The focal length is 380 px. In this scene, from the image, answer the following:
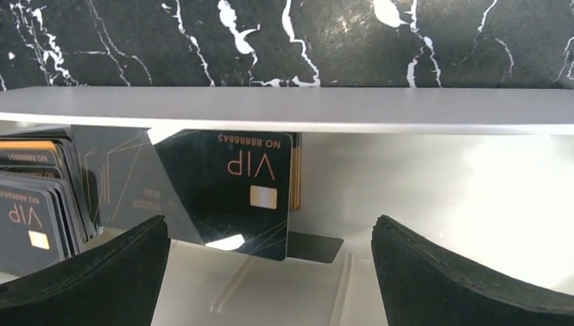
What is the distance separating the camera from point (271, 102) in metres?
0.152

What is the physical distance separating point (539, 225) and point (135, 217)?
0.189 metres

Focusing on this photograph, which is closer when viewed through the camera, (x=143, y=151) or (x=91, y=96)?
(x=143, y=151)

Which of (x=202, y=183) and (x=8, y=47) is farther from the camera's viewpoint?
(x=8, y=47)

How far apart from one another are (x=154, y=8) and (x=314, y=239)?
0.151 meters

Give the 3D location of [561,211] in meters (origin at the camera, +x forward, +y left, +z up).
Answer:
(0.172, -0.124, -0.022)

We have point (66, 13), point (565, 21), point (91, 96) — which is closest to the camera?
point (565, 21)

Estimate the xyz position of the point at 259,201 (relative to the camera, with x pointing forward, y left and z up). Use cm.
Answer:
(14.8, 1.1, -1.5)

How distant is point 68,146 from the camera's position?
0.175m

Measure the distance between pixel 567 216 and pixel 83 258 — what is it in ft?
0.644

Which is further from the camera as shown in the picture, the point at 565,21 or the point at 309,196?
the point at 309,196

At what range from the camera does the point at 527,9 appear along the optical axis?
0.155m

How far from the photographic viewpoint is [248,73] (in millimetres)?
195

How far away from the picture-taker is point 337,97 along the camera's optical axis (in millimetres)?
158

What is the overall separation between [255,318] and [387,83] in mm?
125

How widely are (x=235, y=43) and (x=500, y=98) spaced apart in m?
0.123

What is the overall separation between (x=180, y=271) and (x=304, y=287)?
6.9cm

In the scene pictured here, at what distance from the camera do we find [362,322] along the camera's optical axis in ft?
0.544

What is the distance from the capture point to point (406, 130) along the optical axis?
11.5 cm

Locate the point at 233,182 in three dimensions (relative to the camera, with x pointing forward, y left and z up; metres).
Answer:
(0.149, 0.021, -0.008)

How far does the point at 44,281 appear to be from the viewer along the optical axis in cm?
7.9

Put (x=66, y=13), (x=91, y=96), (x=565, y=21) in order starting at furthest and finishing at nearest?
(x=66, y=13) > (x=91, y=96) > (x=565, y=21)

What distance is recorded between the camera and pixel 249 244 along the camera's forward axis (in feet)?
0.512
